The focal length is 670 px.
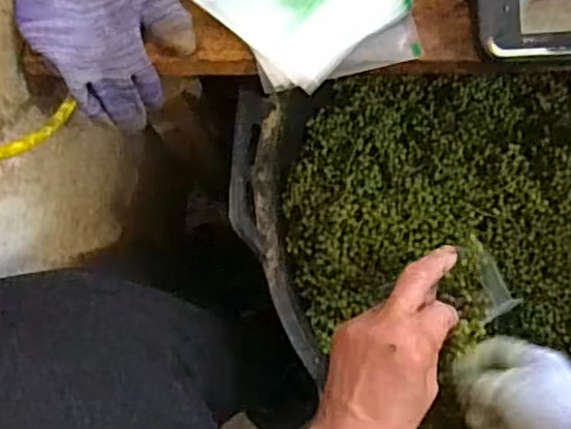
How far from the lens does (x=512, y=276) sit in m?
0.561

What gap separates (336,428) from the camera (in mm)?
397

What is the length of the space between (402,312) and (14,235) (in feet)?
0.848

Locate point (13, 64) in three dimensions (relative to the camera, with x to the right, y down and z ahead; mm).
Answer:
(-183, -103, 470)

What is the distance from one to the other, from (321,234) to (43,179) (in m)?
0.217

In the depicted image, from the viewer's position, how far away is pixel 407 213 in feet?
1.888

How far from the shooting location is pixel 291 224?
0.571m

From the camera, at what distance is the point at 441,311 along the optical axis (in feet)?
1.374

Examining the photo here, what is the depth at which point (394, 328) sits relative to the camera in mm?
388

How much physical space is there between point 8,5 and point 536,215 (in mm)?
443

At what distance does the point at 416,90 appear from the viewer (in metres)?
0.665

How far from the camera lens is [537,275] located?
55.9cm

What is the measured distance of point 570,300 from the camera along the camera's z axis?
1.804 feet

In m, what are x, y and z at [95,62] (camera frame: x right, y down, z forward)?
(-0.122, -0.100, 0.443)

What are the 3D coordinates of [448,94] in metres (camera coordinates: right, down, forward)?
(0.166, -0.122, 0.658)
